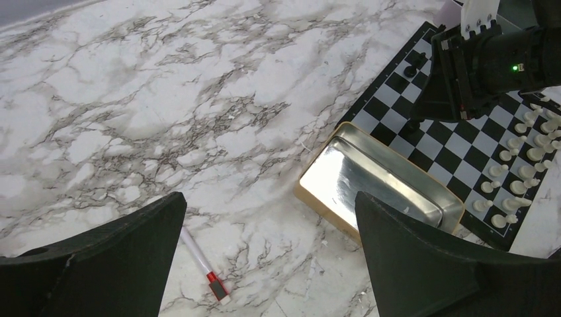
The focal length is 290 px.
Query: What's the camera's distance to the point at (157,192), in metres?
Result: Somewhere near 0.379 m.
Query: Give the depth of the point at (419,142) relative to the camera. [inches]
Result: Somewhere near 16.5 in.
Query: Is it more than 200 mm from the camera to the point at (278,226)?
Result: yes
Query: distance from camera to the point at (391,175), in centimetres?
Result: It's 40.9 cm away.
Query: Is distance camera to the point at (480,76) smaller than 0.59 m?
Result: yes
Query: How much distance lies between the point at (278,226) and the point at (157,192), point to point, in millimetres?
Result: Straight line: 167 mm.
